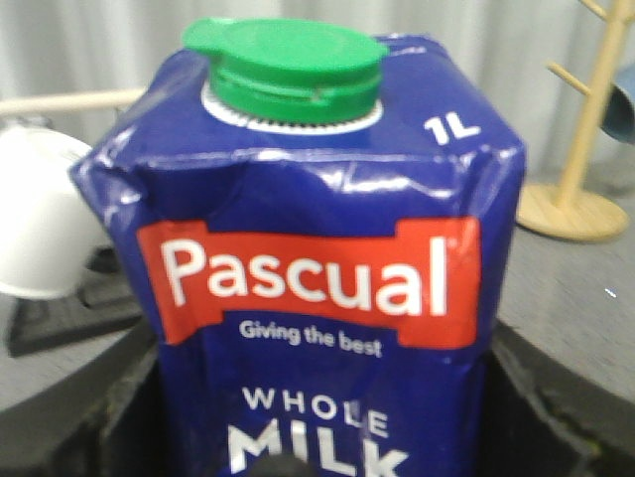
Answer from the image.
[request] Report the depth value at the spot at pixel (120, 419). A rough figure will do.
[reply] The camera sees the spot at pixel (120, 419) at a depth of 75 mm.
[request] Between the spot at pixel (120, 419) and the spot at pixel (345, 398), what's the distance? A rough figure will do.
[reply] From the spot at pixel (120, 419) to the spot at pixel (345, 398) it is 35 mm.
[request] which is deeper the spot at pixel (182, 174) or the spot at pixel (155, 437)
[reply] Between the spot at pixel (182, 174) and the spot at pixel (155, 437), the object deeper in the scene is the spot at pixel (155, 437).
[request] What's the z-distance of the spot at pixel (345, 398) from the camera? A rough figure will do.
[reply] In this image, the depth of the spot at pixel (345, 398) is roughly 79 mm.
